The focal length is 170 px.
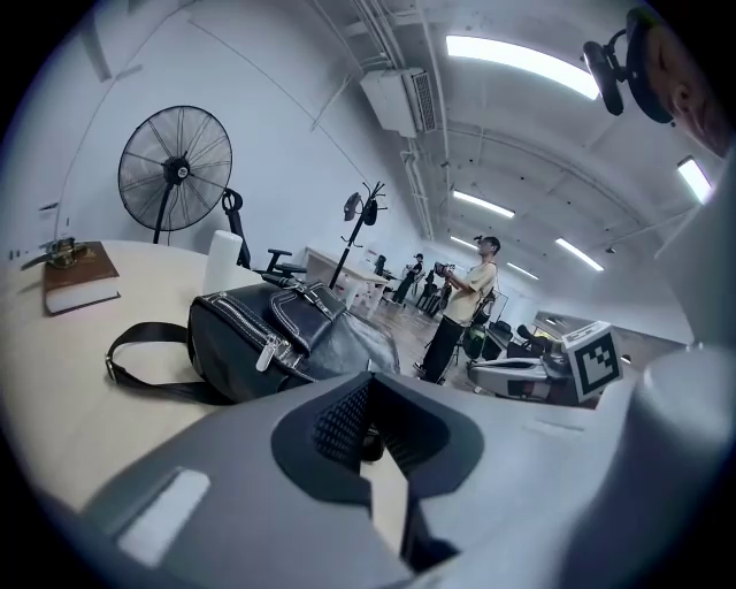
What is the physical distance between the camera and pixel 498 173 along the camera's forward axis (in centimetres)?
240.2

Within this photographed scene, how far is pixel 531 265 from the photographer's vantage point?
3.944 metres

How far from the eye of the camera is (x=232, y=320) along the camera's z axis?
15.3cm

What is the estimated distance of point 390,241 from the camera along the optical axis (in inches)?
172.01

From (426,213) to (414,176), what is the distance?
1.436 m

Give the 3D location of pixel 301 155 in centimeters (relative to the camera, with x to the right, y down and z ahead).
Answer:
(-73.4, -146.0, 152.1)

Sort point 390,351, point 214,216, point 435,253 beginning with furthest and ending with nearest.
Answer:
point 435,253 → point 214,216 → point 390,351

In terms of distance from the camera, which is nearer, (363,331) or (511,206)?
(363,331)

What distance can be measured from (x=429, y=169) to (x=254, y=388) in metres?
4.051

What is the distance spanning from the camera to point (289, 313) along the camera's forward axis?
0.203 metres

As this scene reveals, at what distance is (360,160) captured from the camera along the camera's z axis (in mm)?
2229

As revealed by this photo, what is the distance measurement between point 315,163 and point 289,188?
45.1cm

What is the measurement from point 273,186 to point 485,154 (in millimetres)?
3308

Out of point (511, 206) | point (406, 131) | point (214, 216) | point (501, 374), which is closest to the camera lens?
point (501, 374)

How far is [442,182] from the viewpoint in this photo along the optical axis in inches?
127.16

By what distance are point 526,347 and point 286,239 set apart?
2.683 meters

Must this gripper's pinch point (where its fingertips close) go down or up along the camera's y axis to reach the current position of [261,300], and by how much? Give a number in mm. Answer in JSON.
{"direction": "up", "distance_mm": 41}

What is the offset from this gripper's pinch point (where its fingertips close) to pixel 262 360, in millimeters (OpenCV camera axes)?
(-109, 12, 32)

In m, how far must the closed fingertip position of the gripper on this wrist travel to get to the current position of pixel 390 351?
0.237

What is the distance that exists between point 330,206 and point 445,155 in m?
2.024

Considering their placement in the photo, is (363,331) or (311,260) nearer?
(363,331)

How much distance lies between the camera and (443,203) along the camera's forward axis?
3945 millimetres

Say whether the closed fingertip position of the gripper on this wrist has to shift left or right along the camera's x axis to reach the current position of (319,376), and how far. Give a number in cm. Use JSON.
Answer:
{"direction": "left", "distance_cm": 6.4}

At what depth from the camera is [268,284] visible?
23.4 centimetres

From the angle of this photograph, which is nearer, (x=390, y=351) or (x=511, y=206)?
(x=390, y=351)

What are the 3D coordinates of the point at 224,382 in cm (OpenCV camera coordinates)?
(-16.5, 10.4, 15.0)

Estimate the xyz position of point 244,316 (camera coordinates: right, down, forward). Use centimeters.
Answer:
(-13.8, 2.8, 16.5)
